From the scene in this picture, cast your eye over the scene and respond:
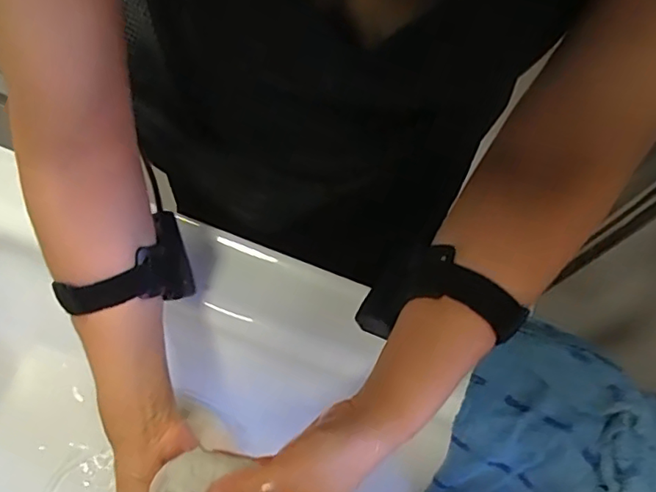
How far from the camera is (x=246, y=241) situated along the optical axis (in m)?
0.479

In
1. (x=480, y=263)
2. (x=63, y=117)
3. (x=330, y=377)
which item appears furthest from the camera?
(x=330, y=377)

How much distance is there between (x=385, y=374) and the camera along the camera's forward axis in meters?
0.343

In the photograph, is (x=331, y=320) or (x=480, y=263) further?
(x=331, y=320)

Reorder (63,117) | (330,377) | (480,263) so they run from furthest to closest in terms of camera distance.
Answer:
(330,377), (480,263), (63,117)

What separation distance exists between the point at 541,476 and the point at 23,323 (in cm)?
47.7

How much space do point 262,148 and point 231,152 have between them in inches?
1.06

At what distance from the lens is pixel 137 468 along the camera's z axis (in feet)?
1.186

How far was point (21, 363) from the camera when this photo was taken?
1.610 ft

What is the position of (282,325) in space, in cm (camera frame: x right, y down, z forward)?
(-4.2, 7.1, 47.7)

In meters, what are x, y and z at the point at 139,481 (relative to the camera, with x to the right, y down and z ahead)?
(-0.134, 0.168, 0.360)

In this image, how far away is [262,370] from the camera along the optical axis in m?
0.468

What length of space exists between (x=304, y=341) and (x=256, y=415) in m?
0.076

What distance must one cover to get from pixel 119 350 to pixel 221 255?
14.3 centimetres

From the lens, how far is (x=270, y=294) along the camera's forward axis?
18.88 inches

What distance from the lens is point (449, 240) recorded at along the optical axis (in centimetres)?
36.5

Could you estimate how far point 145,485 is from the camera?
0.359 meters

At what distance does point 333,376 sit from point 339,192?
0.157 m

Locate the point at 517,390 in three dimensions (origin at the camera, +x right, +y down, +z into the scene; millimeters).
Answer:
(146, 117, 457)

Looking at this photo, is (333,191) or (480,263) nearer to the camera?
(480,263)

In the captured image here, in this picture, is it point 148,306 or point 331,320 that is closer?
point 148,306

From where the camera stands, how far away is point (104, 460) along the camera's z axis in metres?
0.487

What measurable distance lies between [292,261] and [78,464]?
28.5cm
